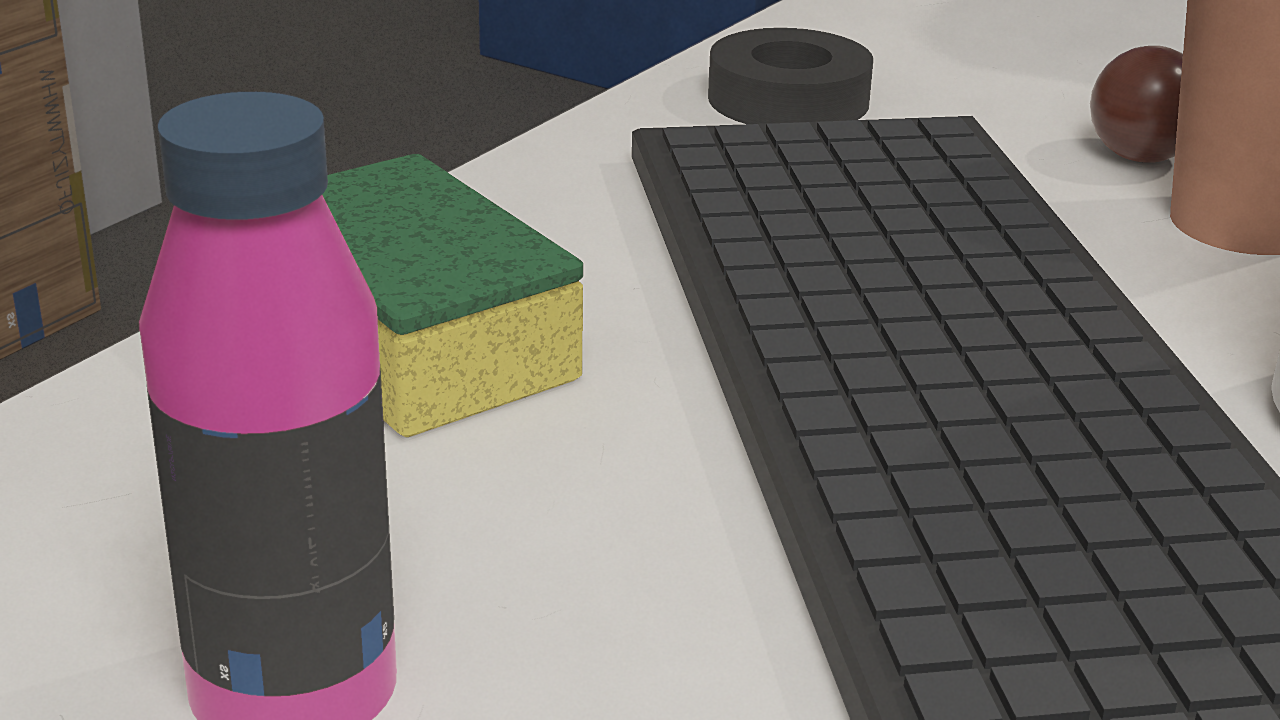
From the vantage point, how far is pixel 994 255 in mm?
552

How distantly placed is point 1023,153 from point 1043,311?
6.33 inches

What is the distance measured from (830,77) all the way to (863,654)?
34.0cm

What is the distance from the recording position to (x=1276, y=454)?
485 millimetres

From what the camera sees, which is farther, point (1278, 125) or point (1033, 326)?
point (1278, 125)

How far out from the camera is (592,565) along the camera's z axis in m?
0.433

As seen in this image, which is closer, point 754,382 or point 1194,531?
point 1194,531

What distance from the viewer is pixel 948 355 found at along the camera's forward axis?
49.4cm

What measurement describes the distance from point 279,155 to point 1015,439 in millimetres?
224

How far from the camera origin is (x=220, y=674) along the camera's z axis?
0.366 meters

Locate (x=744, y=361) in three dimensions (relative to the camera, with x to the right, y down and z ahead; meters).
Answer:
(0.029, 0.000, 0.495)

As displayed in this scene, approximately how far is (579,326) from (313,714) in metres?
0.163

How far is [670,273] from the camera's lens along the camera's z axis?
57.2 centimetres

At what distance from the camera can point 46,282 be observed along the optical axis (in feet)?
7.002

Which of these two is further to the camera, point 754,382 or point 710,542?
point 754,382

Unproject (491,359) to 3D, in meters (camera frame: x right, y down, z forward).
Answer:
(-0.041, 0.000, 0.485)

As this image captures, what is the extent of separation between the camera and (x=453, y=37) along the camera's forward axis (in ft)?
10.299
